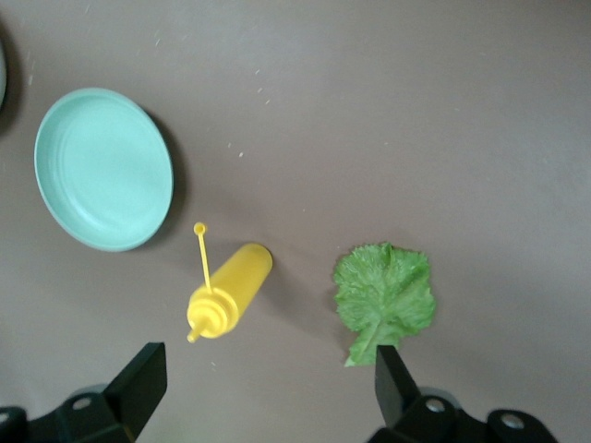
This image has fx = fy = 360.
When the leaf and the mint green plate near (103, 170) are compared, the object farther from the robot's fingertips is the mint green plate.
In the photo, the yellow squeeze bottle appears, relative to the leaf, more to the left.
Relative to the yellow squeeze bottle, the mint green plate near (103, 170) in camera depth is farther.
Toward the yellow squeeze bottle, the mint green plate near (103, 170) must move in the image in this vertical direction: down.
